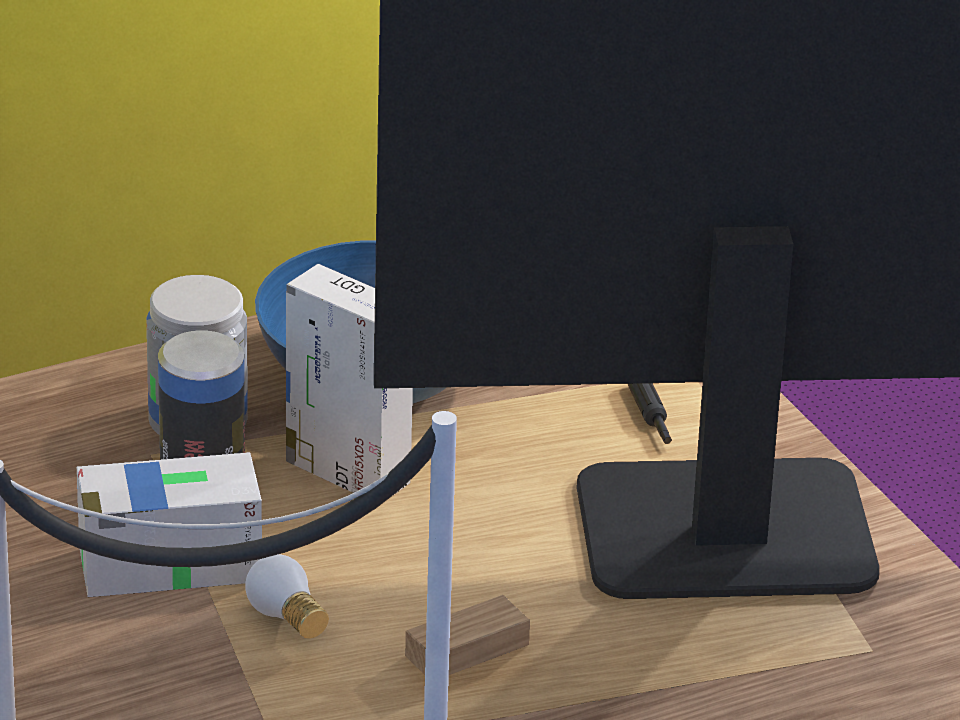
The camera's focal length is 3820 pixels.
- I'm trying to tell which is farther from the camera, the monitor located at (676, 245) or the spot at (99, 185).
= spot at (99, 185)
- Depth reading at the can located at (201, 396)? I need it in feet. Number only.
= 10
- Estimate the distance that separates the monitor located at (676, 245) and the spot at (363, 384). I need it in feet. Number only.
= 1
- Which object has the greater depth, the bulb located at (285, 594) or the spot at (93, 289)?
= spot at (93, 289)
- Tell me the distance from the camera to the spot at (42, 539). I need it in feet. Number only.
= 10
- Estimate the distance from the camera to the block located at (475, 635). I need it in feet. Number only.
= 9
- I want to know how far the spot at (363, 384) is from the camera. I need it in feet. Number only.
= 10
